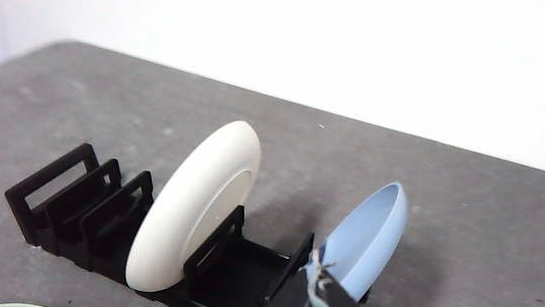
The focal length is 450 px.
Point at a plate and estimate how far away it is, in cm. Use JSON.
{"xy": [213, 181], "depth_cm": 39.7}
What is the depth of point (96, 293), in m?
0.500
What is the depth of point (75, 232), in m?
0.535
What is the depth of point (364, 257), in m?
0.335
